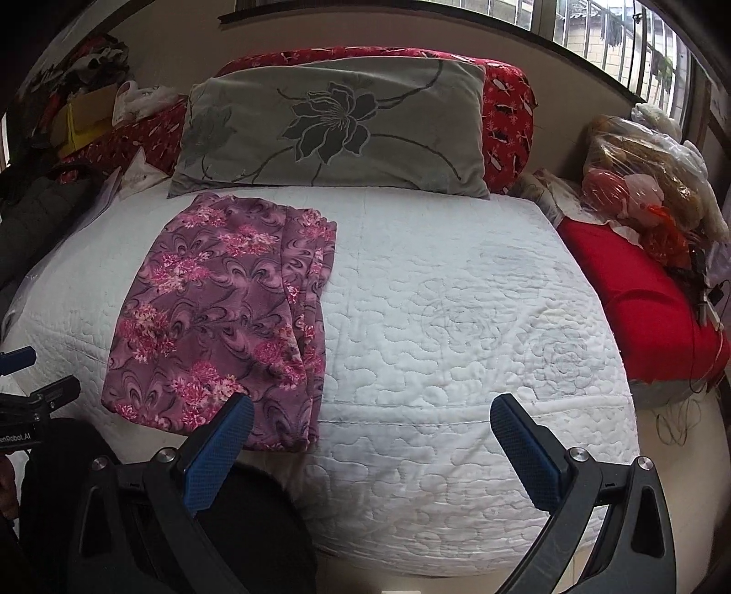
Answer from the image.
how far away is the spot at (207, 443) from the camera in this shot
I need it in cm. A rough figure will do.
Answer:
7 centimetres
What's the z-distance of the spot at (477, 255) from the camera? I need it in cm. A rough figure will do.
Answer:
35 centimetres
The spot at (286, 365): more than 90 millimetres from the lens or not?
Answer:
yep
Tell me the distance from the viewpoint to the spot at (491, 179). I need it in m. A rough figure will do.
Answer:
0.57 metres
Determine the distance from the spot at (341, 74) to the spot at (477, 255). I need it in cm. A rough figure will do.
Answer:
41 centimetres
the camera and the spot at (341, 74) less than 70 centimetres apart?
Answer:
yep
